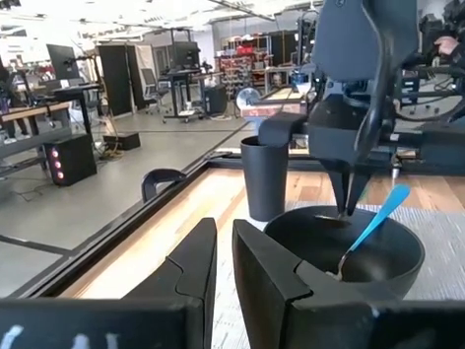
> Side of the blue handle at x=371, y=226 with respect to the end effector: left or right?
right
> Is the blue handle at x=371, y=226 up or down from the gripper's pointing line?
down
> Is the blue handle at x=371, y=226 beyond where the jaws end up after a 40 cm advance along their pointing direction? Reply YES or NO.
NO
